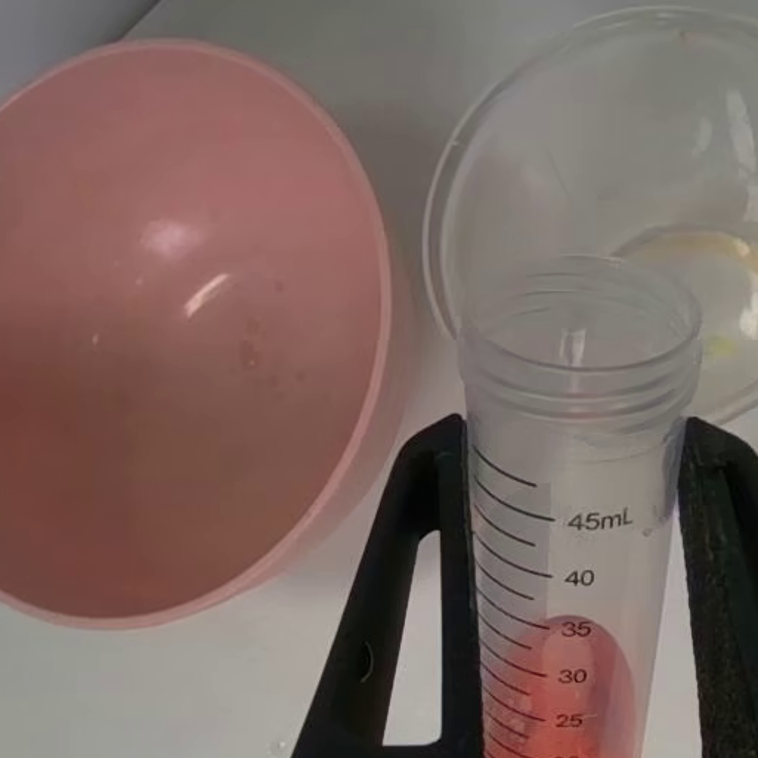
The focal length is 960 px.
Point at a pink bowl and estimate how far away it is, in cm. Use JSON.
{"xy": [151, 306], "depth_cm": 30.8}
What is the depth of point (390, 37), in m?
0.309
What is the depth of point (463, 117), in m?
0.300
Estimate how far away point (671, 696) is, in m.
0.269
